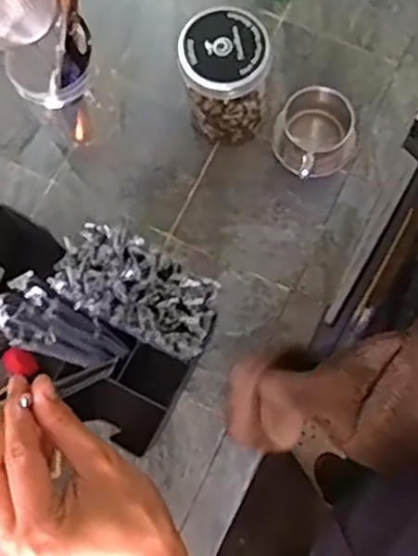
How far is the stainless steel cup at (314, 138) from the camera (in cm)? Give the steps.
Opposite edges: (314, 85), (314, 178)
True size ~ 10.1 cm
Apparent size = 178 - 85 = 93 px
Focal length ~ 630 px
Depth = focal length * true size / apparent size = 630 * 10.1 / 93 = 68.4 cm
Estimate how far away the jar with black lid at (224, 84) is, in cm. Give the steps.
Opposite edges: (224, 6), (224, 144)
True size ~ 14.4 cm
Apparent size = 144 - 6 = 138 px
Depth = focal length * true size / apparent size = 630 * 14.4 / 138 = 65.7 cm
